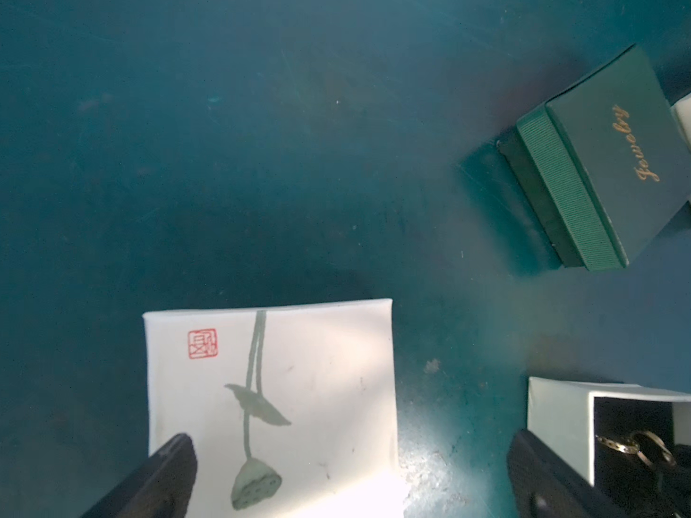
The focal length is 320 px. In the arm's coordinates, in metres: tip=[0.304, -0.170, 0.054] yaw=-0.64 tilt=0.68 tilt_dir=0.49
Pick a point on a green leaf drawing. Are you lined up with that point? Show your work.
Green leaf drawing: at (254, 403)
Where the gripper would land if it went straight down: (335, 408)
Gap right in the image ≈ -0.028 m
Gap up in the image ≈ 0.004 m
Image right, in the arm's axes = (cos(yaw), sin(yaw)) = (cos(-0.64), sin(-0.64)) = (0.802, -0.597)
Image up, in the arm's axes = (-sin(yaw), cos(yaw)) = (0.597, 0.802)
Move = gap right × image right + gap up × image up = -0.028 × (0.802, -0.597) + 0.004 × (0.597, 0.802) = (-0.020, 0.020) m
Target = tip + move = (0.304, -0.170) + (-0.020, 0.020) = (0.284, -0.150) m
Length of the move = √((-0.020)² + 0.020²) = 0.028 m
Lined up (within 0.02 m)? 0.028 ≥ 0.02, so no
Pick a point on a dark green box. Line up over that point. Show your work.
Dark green box: at (597, 155)
Where the gripper would land if it went straight down: (335, 408)
Gap right in the image ≈ 0.123 m
Gap up in the image ≈ 0.099 m
Image right, in the arm's axes = (cos(yaw), sin(yaw)) = (cos(-0.64), sin(-0.64)) = (0.802, -0.597)
Image up, in the arm's axes = (-sin(yaw), cos(yaw)) = (0.597, 0.802)
Move = gap right × image right + gap up × image up = 0.123 × (0.802, -0.597) + 0.099 × (0.597, 0.802) = (0.158, 0.006) m
Target = tip + move = (0.304, -0.170) + (0.158, 0.006) = (0.462, -0.164) m
Length of the move = √(0.158² + 0.006²) = 0.158 m
Lined up before moving (within 0.02 m)? 0.158 ≥ 0.02, so no
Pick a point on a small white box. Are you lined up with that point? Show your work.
Small white box: at (559, 401)
Where the gripper would land if it went straight down: (335, 408)
Gap right in the image ≈ 0.116 m
Gap up in the image ≈ -0.011 m (as if seen from straight overhead; perspective puts the point's pixel above the landing spot)
Image right, in the arm's axes = (cos(yaw), sin(yaw)) = (cos(-0.64), sin(-0.64)) = (0.802, -0.597)
Image up, in the arm's axes = (-sin(yaw), cos(yaw)) = (0.597, 0.802)
Move = gap right × image right + gap up × image up = 0.116 × (0.802, -0.597) + (-0.011) × (0.597, 0.802) = (0.086, -0.078) m
Target = tip + move = (0.304, -0.170) + (0.086, -0.078) = (0.390, -0.248) m
Length of the move = √(0.086² + (-0.078)²) = 0.116 m
Lined up (within 0.02 m)? 0.116 ≥ 0.02, so no
